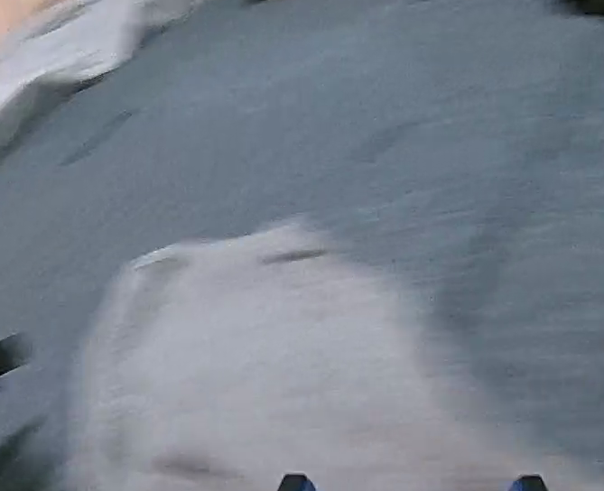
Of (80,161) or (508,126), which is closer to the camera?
(508,126)

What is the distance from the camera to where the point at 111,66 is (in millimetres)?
916

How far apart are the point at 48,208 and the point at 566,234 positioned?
0.51 metres

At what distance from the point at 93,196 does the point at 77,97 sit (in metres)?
0.42

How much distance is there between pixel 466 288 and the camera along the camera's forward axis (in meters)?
0.26

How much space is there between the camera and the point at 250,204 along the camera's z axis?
15.92 inches

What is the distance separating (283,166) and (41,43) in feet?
3.04

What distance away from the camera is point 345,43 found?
550 mm

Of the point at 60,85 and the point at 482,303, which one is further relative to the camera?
the point at 60,85

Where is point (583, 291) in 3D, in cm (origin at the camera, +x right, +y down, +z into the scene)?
(12.9, 1.8, 23.4)

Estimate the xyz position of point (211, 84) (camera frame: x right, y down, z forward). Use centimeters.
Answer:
(-10.5, -18.2, 60.7)

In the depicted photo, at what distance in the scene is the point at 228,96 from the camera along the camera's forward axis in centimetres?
56.2

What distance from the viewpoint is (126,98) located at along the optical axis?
2.336ft

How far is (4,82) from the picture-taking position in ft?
3.23

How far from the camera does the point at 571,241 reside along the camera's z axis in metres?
0.26

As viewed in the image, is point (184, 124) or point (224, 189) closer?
point (224, 189)

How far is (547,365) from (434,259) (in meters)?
0.09
